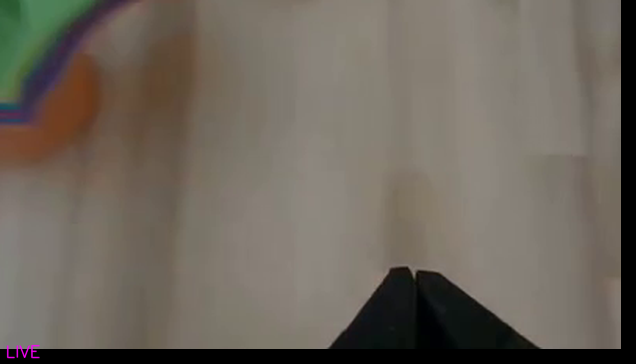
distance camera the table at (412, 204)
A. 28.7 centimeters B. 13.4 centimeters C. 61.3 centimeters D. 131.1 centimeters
A. 28.7 centimeters
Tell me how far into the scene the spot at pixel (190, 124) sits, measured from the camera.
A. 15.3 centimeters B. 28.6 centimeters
B. 28.6 centimeters
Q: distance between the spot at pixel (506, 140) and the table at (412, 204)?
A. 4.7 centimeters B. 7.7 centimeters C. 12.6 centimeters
B. 7.7 centimeters
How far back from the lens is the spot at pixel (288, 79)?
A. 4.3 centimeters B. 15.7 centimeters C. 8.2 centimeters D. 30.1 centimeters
D. 30.1 centimeters
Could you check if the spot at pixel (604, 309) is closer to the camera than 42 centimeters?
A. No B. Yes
B. Yes
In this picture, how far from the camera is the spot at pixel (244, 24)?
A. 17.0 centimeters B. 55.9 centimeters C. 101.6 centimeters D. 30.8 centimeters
D. 30.8 centimeters
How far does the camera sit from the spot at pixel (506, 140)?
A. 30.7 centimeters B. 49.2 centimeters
A. 30.7 centimeters
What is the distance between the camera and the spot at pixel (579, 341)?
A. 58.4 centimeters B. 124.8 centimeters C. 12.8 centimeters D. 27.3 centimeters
D. 27.3 centimeters
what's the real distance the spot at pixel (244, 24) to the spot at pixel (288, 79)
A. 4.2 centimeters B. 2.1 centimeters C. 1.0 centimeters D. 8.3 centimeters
A. 4.2 centimeters
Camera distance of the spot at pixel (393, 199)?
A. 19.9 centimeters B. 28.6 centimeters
B. 28.6 centimeters
